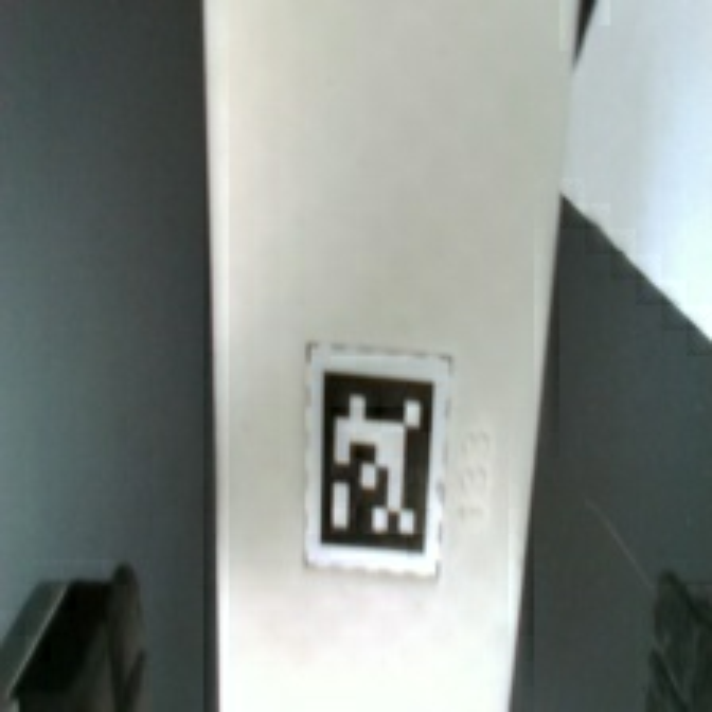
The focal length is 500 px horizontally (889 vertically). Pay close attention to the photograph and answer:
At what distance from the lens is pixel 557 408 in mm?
125

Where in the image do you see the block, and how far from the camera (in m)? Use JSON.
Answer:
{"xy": [376, 319], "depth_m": 0.090}

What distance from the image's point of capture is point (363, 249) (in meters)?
0.087

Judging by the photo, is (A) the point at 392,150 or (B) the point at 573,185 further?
(B) the point at 573,185

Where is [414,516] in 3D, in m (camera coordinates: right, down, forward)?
(0.010, 0.018, 0.097)

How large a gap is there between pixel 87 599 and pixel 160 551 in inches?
2.36

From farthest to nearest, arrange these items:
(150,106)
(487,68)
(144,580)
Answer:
1. (144,580)
2. (150,106)
3. (487,68)

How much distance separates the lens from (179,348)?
0.395 feet

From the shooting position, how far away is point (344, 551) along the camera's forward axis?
98 mm

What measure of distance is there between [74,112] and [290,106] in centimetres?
5.8

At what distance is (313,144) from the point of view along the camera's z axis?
0.084 meters

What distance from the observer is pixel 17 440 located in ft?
0.409

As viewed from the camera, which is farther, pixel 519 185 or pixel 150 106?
pixel 150 106

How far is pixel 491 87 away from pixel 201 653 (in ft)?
0.358

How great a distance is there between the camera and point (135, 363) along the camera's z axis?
12.1 cm

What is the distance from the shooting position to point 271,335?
90 mm

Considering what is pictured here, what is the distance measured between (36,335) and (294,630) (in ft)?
0.245

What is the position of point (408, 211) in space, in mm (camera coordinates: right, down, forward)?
(8, -13, 86)
